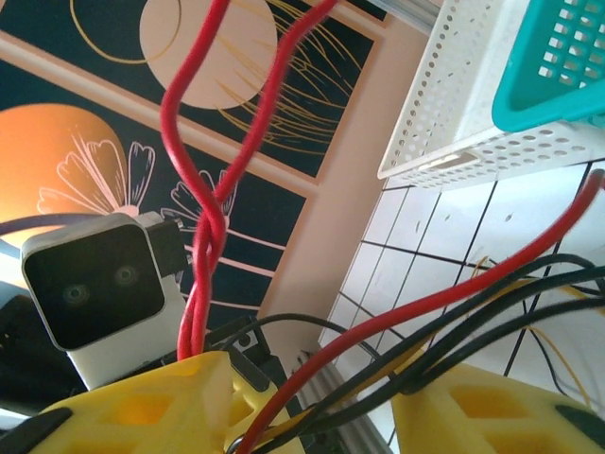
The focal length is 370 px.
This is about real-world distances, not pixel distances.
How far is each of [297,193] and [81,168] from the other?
391 mm

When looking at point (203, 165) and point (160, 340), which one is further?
point (203, 165)

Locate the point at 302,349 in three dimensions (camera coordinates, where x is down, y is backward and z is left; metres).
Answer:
(0.237, -0.747, 0.001)

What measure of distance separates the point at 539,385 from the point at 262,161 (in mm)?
579

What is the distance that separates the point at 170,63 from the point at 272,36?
20.0cm

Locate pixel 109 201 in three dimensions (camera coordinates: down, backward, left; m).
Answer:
(-0.052, -0.670, 0.348)

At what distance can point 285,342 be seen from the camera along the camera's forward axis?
74.0 cm

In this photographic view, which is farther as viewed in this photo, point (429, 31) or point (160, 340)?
point (429, 31)

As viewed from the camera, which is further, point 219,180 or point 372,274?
point 219,180

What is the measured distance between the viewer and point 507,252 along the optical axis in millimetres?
329

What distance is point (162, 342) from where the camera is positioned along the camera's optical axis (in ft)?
0.528

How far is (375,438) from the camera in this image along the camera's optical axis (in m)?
0.394

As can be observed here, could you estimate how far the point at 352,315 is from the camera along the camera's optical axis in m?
0.586

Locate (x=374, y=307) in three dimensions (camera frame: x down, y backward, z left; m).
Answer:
(0.108, -0.523, -0.102)

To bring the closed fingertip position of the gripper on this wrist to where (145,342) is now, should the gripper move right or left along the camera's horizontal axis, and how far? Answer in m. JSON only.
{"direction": "left", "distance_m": 0.068}

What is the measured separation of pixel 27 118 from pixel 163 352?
67.6 centimetres

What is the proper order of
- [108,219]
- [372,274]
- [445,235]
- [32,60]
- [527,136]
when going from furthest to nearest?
[32,60], [372,274], [445,235], [527,136], [108,219]

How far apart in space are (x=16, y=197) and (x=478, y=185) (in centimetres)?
72.6

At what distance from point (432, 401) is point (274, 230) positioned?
0.669m

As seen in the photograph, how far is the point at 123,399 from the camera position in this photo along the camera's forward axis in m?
0.067

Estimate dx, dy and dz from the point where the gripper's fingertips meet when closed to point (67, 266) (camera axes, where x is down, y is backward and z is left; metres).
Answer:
(-0.022, -0.039, 0.086)

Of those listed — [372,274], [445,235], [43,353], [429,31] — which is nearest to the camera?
[43,353]

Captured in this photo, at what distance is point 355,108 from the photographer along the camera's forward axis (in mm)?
752

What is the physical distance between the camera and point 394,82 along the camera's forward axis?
76.4 cm

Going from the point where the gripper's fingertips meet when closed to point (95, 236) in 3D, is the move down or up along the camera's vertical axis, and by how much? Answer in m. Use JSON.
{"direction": "up", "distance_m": 0.032}

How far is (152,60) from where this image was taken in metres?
0.676

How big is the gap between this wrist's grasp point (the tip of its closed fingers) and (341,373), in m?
0.478
